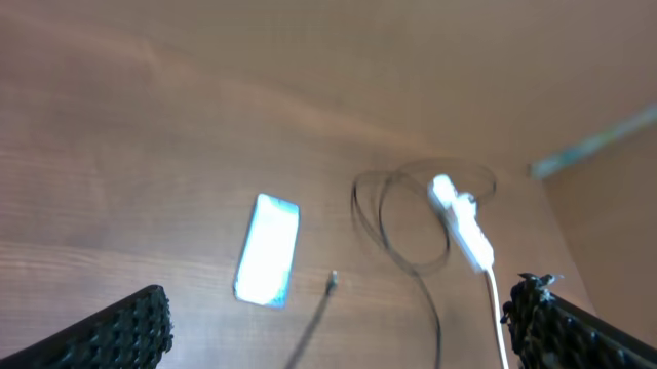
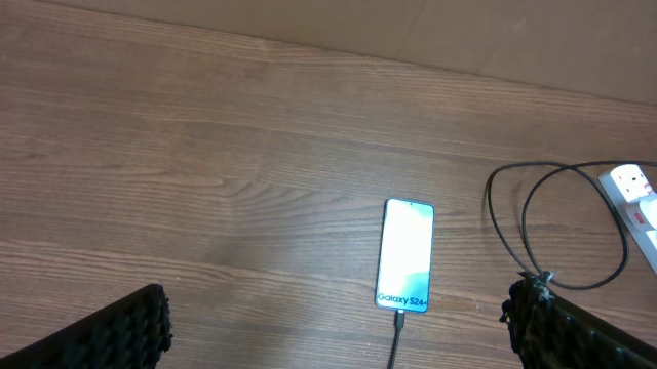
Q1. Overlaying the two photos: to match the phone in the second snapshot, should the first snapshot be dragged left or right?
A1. right

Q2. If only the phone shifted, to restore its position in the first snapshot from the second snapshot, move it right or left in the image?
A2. left

